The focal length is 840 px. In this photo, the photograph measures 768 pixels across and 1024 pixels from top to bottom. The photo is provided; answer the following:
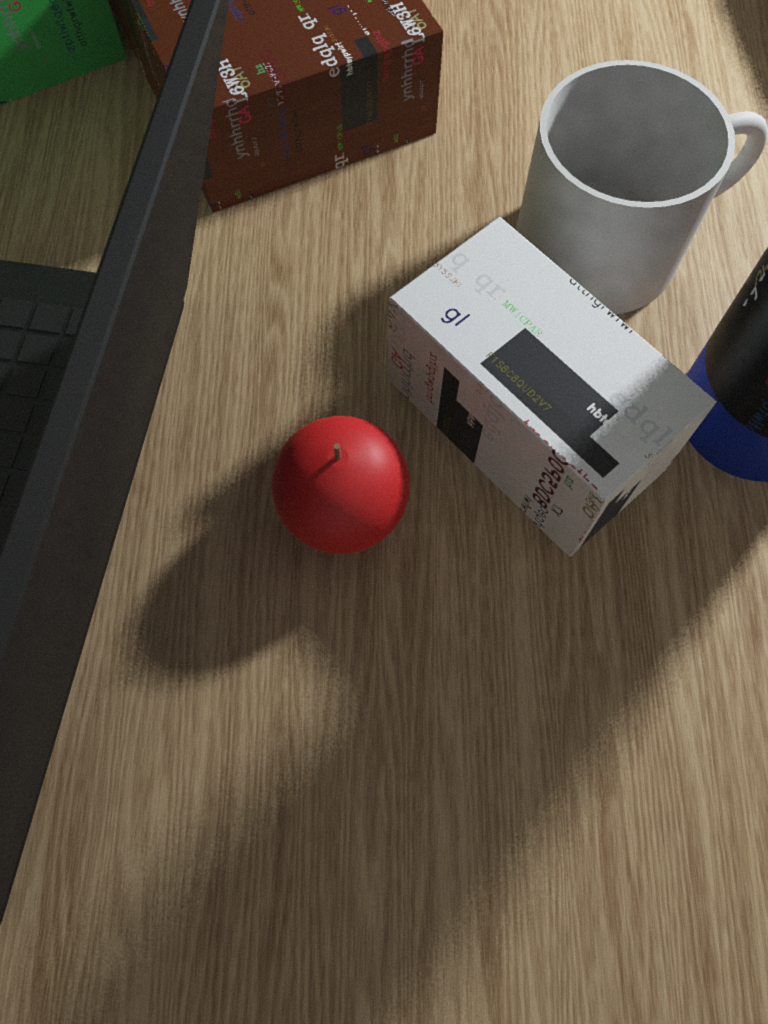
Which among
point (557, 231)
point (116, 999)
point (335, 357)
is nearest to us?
point (116, 999)

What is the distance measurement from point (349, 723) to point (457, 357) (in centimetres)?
16.4

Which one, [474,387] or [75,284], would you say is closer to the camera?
[474,387]

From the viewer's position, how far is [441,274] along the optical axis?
372 millimetres

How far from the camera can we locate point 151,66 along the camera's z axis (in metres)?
0.462

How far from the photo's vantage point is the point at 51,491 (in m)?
0.198

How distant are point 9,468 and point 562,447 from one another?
256mm

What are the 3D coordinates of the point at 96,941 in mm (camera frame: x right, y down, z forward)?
(-114, 170, 335)

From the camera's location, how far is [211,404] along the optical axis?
0.426 m

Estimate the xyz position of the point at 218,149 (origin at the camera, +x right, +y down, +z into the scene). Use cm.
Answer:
(-8.5, -18.7, 43.4)

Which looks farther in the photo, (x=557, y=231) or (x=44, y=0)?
(x=44, y=0)

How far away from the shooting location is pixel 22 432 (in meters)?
0.405

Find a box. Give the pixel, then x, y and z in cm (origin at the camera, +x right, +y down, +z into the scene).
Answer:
[539,383], at (6.5, -5.4, 35.1)

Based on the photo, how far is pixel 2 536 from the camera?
15.15 inches

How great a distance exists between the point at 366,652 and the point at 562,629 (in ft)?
0.294

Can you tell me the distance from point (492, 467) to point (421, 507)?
0.127 feet

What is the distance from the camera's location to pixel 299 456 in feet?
1.167

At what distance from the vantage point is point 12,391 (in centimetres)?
41.3
